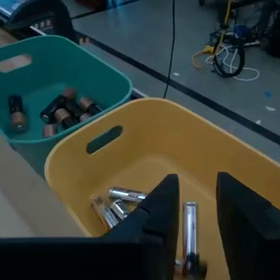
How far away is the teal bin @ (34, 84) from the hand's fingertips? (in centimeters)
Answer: about 24.8 cm
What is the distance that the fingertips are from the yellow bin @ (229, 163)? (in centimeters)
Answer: about 7.1 cm
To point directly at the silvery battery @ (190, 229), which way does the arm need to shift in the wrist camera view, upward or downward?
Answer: down
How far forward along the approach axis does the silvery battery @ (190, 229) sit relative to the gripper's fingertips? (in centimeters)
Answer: about 3.8 cm
